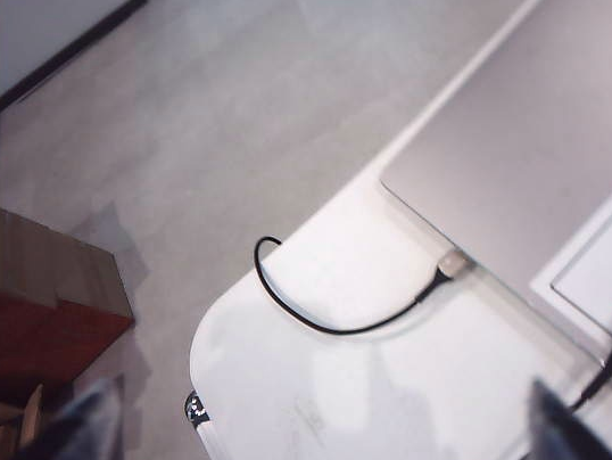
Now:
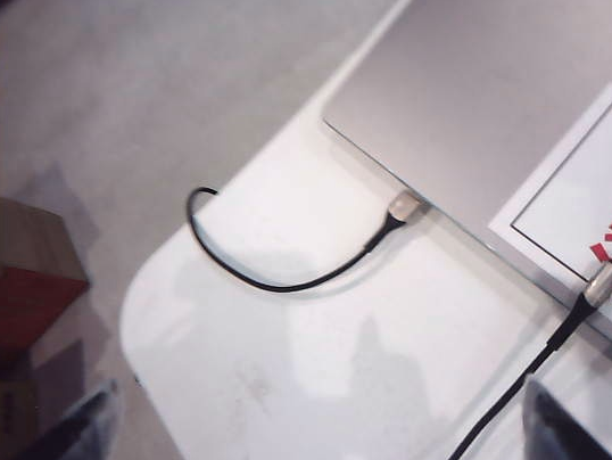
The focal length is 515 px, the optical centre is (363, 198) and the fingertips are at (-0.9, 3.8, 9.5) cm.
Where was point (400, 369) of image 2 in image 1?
[445, 413]
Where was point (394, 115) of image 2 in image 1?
[446, 182]
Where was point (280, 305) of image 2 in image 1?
[336, 347]
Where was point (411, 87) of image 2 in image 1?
[462, 158]
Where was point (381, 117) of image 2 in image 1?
[434, 184]
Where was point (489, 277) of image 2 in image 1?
[529, 332]
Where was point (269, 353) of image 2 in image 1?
[325, 391]
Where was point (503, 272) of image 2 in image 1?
[542, 328]
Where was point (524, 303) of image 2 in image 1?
[560, 357]
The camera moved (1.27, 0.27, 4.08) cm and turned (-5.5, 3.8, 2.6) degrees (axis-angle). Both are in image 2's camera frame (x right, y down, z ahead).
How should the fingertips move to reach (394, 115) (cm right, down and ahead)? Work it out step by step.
Same point in image 1: (446, 182)
Lens distortion: small
With the camera's turn undone = (446, 182) rotated by (5.5, -3.8, -2.6) degrees = (410, 130)
Parallax in x = 410 - 394 = 16 px
Pixels from centre = 410 - 363 = 47 px
Depth = (focal length × move right - pixels from centre × move ahead) / parallax = (515 × 1.27 - 47 × 4.08) / 16 = (654.05 - 191.76) / 16 = 462.29 / 16 = 28.9 cm
Right of the camera = (x - centre x) × depth / focal length = (394 - 363) × 28.9 / 515 = 1.7 cm
Down from the camera = (y - centre y) × depth / focal length = (115 - 198) × 28.9 / 515 = -4.7 cm
From the fingertips = (right, down, depth) - fingertips = (1.7, -4.7, 28.9) - (-0.9, 3.8, 9.5) = (2.6, -8.5, 19.4) cm
Between the fingers? no
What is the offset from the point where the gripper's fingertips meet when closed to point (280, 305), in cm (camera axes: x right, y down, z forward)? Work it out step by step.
Same point in image 1: (336, 347)
Lens distortion: small
With the camera's turn undone = (336, 347) rotated by (5.5, -3.8, -2.6) degrees = (308, 297)
Parallax in x = 308 - 280 = 28 px
Pixels from centre = 308 - 363 = -55 px
Depth = (focal length × move right - pixels from centre × move ahead) / parallax = (515 × 1.27 - (-55) × 4.08) / 28 = (654.05 - (-224.4)) / 28 = 878.45 / 28 = 31.4 cm
Right of the camera = (x - centre x) × depth / focal length = (280 - 363) × 31.4 / 515 = -5.1 cm
Down from the camera = (y - centre y) × depth / focal length = (305 - 198) × 31.4 / 515 = 6.5 cm
From the fingertips = (right, down, depth) - fingertips = (-5.1, 6.5, 31.4) - (-0.9, 3.8, 9.5) = (-4.2, 2.7, 21.9) cm
Between the fingers? no
